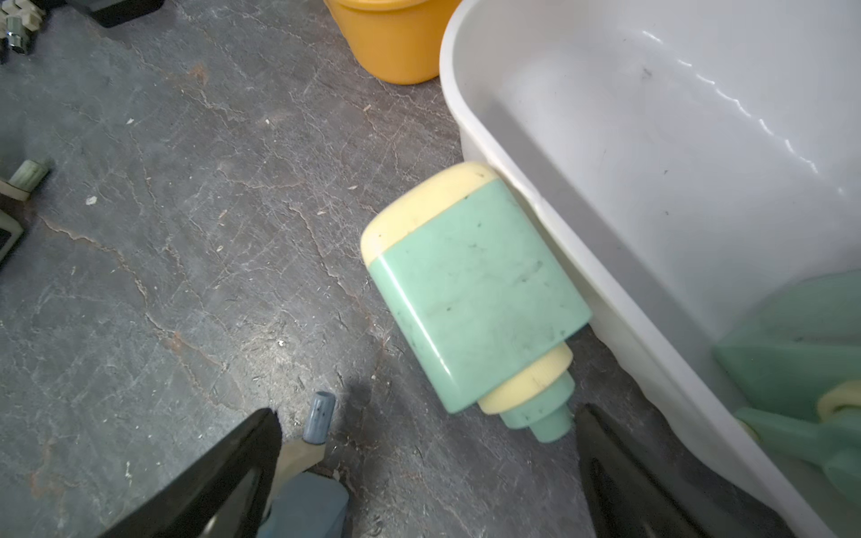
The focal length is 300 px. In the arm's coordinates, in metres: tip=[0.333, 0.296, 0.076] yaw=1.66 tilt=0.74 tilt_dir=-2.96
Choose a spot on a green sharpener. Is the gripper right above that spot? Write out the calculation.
Green sharpener: at (476, 288)
Going straight down, the gripper lands at: (436, 399)
Offset right in the picture ≈ 0.016 m
Offset up in the picture ≈ 0.040 m
Picture right, in the arm's axes = (cos(yaw), sin(yaw)) = (cos(1.66), sin(1.66)) = (-0.089, 0.996)
Picture up, in the arm's axes = (-sin(yaw), cos(yaw)) = (-0.996, -0.089)
Move = offset right * picture right + offset up * picture up = 0.016 * (-0.089, 0.996) + 0.040 * (-0.996, -0.089) = (-0.041, 0.012) m
Target = tip + move = (0.333, 0.296) + (-0.041, 0.012) = (0.292, 0.308) m
Distance to move = sqrt((-0.041)^2 + 0.012^2) = 0.043 m
Lined up (within 0.02 m)? 0.043 >= 0.02, so no
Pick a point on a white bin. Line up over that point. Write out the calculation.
White bin: at (651, 162)
Going straight down, the gripper lands at: (436, 399)
Offset right in the picture ≈ 0.124 m
Offset up in the picture ≈ 0.120 m
Picture right, in the arm's axes = (cos(yaw), sin(yaw)) = (cos(1.66), sin(1.66)) = (-0.089, 0.996)
Picture up, in the arm's axes = (-sin(yaw), cos(yaw)) = (-0.996, -0.089)
Move = offset right * picture right + offset up * picture up = 0.124 * (-0.089, 0.996) + 0.120 * (-0.996, -0.089) = (-0.131, 0.113) m
Target = tip + move = (0.333, 0.296) + (-0.131, 0.113) = (0.202, 0.409) m
Distance to move = sqrt((-0.131)^2 + 0.113^2) = 0.173 m
Already lined up (within 0.02 m)? 0.173 >= 0.02, so no
